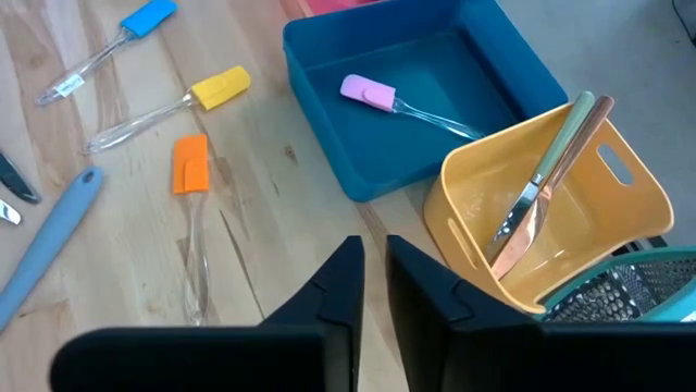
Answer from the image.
1. If the orange tray located at x=566, y=219 swapped spots with whatever lies at the centre of the frame, would the orange tray located at x=566, y=219 head right or left?
Left.
2. From the camera's perspective, should a hand pushing the utensil located at x=561, y=144 sideways away from the gripper start on its right or left side?
Left.
3. If you were moving the utensil located at x=561, y=144 instead, would you move it left or right, as the camera sees it, to put it dead centre?
Left.
